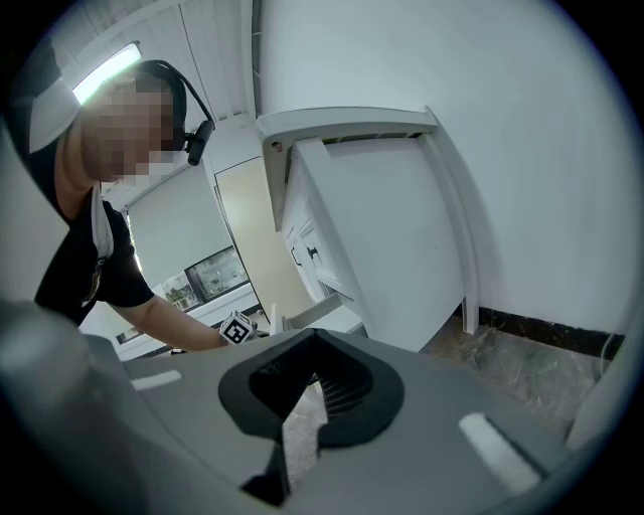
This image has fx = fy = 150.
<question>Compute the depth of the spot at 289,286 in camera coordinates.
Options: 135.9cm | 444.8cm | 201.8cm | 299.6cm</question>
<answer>135.9cm</answer>
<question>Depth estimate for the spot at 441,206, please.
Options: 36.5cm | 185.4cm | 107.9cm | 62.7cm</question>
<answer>36.5cm</answer>
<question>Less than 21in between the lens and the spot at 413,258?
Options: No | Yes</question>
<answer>Yes</answer>
